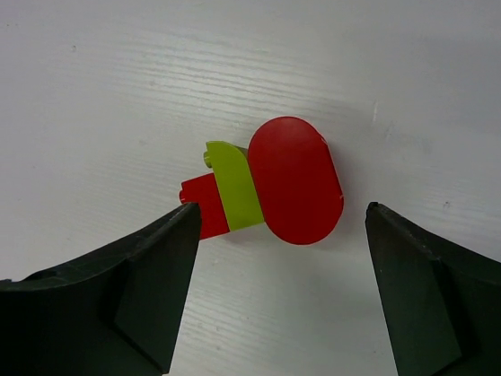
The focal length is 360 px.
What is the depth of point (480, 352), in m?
0.063
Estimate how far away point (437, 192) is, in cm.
18.6
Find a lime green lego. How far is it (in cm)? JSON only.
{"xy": [227, 161], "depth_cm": 17.9}
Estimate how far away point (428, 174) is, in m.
0.188
